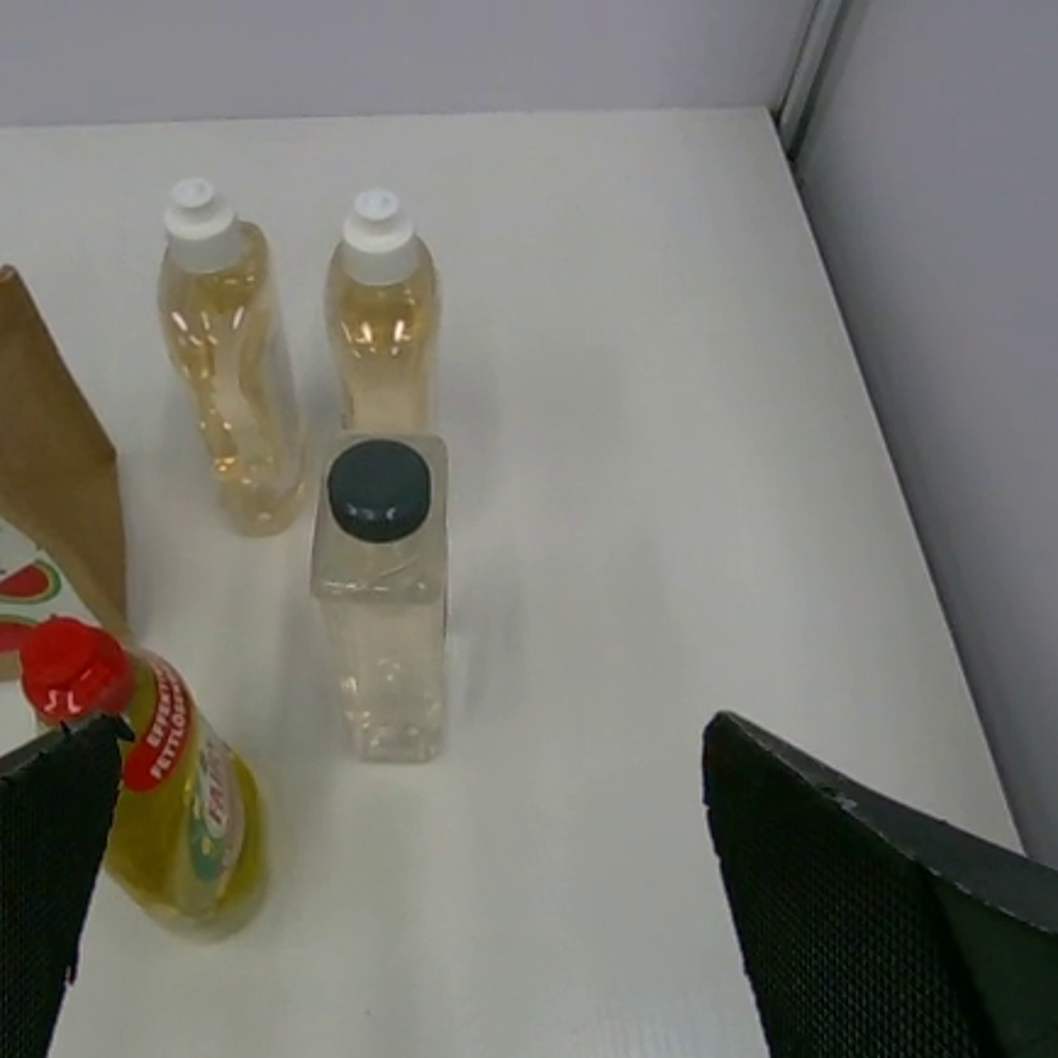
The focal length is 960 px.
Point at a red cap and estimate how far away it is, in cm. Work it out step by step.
Position in the image: (74, 664)
Edges: (23, 673), (127, 660)
Apparent span = √((127 - 23)² + (673 - 660)²) = 105 px
Physical span ≈ 2.8 cm
Depth = focal length · physical span / apparent span = 960 · 2.8 / 105 = 25.6 cm
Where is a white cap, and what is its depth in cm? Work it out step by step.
Position in the image: (376, 230)
Edges: (380, 188), (380, 284)
Apparent span = 284 - 188 = 96 px
Physical span ≈ 3.6 cm
Depth = focal length · physical span / apparent span = 960 · 3.6 / 96 = 36.0 cm
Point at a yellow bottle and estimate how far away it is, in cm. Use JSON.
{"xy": [220, 315], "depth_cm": 40.6}
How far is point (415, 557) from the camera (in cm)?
32.5
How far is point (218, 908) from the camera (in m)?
0.380
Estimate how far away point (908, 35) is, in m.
0.570
